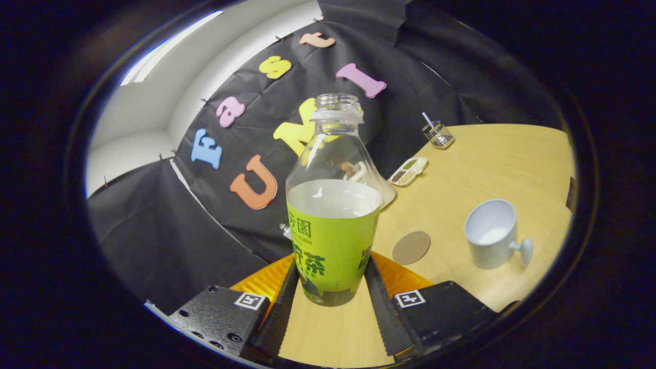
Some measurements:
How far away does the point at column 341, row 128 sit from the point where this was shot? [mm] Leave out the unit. 90
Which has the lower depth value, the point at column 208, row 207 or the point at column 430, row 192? point at column 430, row 192
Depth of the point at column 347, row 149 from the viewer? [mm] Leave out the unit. 90
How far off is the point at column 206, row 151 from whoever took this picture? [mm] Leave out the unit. 857
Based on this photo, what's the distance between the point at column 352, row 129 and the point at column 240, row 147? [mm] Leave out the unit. 971
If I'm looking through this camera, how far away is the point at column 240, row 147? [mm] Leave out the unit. 847
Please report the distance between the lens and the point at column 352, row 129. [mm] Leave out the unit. 92
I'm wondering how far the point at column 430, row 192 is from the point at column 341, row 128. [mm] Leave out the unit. 417
